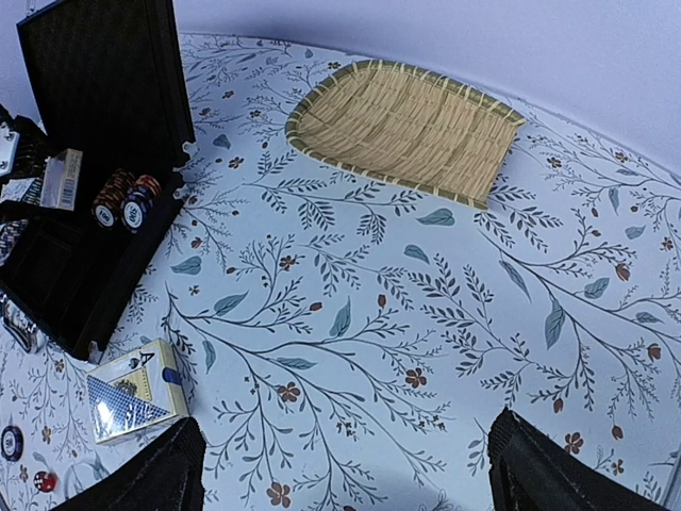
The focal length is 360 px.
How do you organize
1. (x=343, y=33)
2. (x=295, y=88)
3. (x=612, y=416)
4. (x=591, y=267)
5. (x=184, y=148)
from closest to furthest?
(x=612, y=416)
(x=591, y=267)
(x=184, y=148)
(x=295, y=88)
(x=343, y=33)

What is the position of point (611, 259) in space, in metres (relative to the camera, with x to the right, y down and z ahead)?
(0.232, 0.005, 0.254)

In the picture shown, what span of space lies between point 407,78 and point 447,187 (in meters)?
0.161

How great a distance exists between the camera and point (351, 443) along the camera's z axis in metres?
0.222

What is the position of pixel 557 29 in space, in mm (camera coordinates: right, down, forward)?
(225, -234, 283)

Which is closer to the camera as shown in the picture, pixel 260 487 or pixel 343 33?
pixel 260 487

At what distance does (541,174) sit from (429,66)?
0.218 metres

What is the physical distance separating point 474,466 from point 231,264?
24.9cm

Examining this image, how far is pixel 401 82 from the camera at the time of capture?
36.2 cm

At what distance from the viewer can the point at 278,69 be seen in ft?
1.485

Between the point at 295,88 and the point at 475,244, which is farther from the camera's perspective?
the point at 295,88

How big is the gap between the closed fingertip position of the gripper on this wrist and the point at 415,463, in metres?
0.152

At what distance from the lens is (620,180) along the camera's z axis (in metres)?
0.289

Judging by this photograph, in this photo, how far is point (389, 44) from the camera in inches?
16.85

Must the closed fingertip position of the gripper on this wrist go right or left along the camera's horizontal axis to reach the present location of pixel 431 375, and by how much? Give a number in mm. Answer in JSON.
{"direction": "right", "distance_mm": 61}

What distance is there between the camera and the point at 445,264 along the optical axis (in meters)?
0.277

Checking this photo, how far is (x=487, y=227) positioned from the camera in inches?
11.30

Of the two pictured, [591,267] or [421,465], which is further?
[591,267]

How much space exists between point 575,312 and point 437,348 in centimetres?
11.5

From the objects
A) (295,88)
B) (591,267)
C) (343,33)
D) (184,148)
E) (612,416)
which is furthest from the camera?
(343,33)

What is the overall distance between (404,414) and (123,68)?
1.306 ft

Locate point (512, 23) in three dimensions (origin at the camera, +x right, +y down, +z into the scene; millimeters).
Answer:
(185, -249, 310)

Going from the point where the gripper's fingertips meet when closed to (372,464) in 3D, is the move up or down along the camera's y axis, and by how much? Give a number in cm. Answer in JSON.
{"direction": "down", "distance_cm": 8.8}

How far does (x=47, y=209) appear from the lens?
30.6 centimetres

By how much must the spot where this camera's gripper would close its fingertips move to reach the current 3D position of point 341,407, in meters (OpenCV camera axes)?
(-0.002, 0.054, 0.142)

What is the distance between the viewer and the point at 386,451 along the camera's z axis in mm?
216

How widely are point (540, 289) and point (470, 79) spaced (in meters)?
0.290
